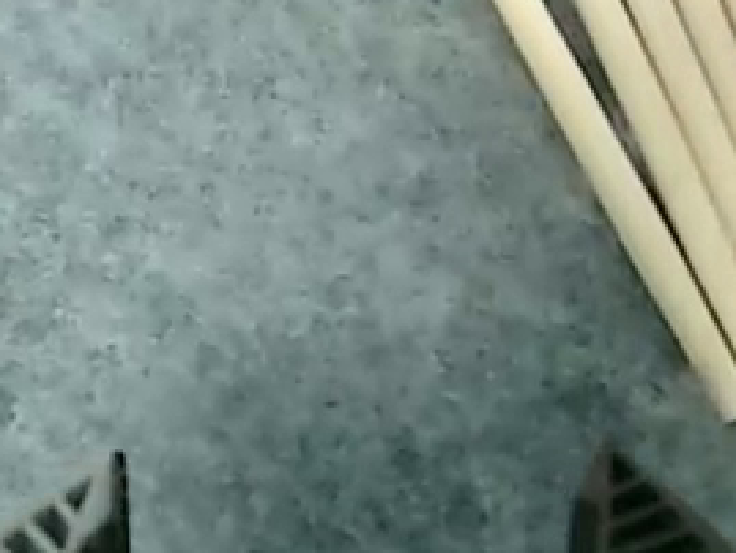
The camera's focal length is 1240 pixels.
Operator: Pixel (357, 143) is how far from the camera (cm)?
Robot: 16.3 centimetres
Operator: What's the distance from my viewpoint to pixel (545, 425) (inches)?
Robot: 6.1 inches
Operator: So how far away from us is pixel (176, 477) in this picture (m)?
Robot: 0.152 metres
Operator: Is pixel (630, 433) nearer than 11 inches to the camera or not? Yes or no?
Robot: yes
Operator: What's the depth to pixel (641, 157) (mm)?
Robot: 165 millimetres
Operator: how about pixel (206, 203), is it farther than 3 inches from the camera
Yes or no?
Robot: yes
